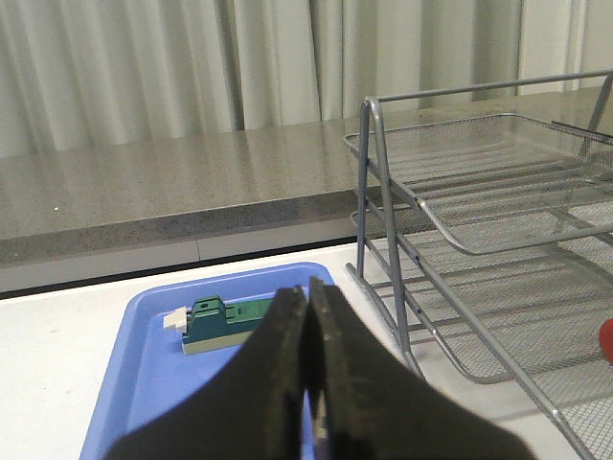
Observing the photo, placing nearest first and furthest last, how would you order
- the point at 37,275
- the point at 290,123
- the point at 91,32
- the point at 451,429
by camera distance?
1. the point at 451,429
2. the point at 37,275
3. the point at 91,32
4. the point at 290,123

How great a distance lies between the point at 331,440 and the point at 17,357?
0.62m

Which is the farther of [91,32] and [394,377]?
[91,32]

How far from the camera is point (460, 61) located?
1312mm

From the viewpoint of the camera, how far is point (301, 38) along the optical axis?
120.7 centimetres

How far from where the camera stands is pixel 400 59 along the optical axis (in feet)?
4.23

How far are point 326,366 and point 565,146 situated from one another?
595 mm

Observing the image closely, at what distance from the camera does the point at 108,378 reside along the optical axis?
1.559 ft

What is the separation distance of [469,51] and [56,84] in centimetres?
107.5

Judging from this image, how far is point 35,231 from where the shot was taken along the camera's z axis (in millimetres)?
694

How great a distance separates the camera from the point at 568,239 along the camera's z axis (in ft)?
1.23

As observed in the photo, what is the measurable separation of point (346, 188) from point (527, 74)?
887 millimetres

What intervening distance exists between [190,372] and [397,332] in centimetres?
22.8

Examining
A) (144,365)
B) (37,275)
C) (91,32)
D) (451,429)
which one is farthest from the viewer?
(91,32)

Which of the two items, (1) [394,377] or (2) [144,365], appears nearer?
(1) [394,377]

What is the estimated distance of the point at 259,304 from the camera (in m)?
0.57

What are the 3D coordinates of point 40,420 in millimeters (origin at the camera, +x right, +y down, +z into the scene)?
(-263, 209, 467)

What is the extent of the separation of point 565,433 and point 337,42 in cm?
111.2

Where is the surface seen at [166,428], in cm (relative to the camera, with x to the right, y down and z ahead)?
(-1.9, 2.9, 6.3)

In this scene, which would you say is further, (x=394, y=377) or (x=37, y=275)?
(x=37, y=275)

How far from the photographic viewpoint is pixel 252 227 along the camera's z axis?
2.438ft

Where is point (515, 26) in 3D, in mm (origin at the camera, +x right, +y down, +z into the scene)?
(568, -496, 1291)

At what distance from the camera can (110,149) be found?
119.2 centimetres
